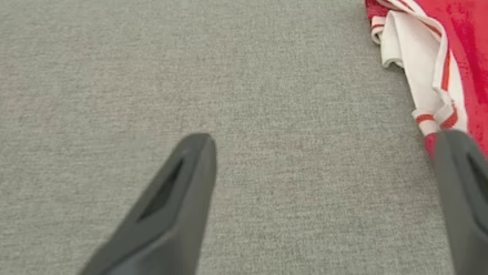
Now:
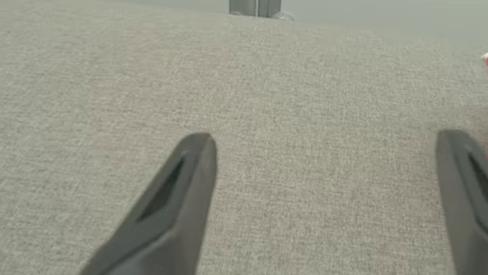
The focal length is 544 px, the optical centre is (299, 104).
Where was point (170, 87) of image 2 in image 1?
[80, 29]
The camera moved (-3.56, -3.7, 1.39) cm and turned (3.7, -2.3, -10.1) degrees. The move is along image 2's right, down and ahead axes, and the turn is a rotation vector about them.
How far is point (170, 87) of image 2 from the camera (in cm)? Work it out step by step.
In image 1: (80, 29)
Lens distortion: small
Without the rotation = (80, 29) rotated by (-3.7, 2.3, 10.1) degrees = (120, 31)
Parallax in y = 31 - 87 = -56 px
Pixels from centre = 31 - 104 = -73 px
Depth = (focal length * move down - pixels from centre * move ahead) / parallax = (544 * (-3.7) - (-73) * 1.39) / (-56) = (-2012.8 - (-101.47)) / (-56) = -1911.33 / (-56) = 34.1 cm
